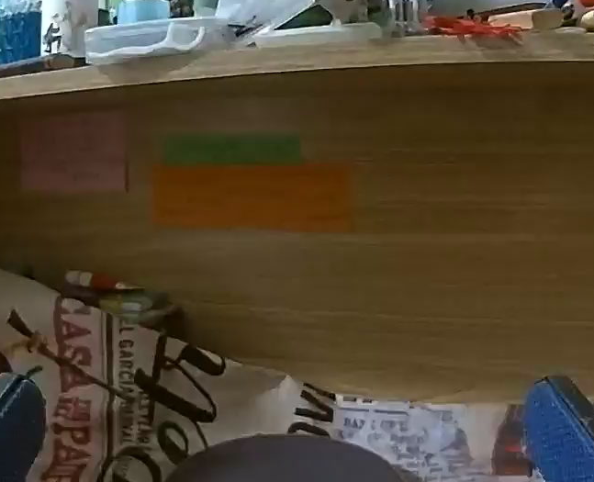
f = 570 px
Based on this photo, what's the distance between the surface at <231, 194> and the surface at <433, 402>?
Somewhere around 28.4 cm.

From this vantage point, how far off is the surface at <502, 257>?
Somewhere near 49.0 cm.

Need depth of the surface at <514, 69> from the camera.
I'd estimate 29.5 cm.

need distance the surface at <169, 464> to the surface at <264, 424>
About 9.8 cm apart.

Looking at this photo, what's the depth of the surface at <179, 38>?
About 30.1 cm.

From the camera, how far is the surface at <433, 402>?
The depth is 53.1 cm.

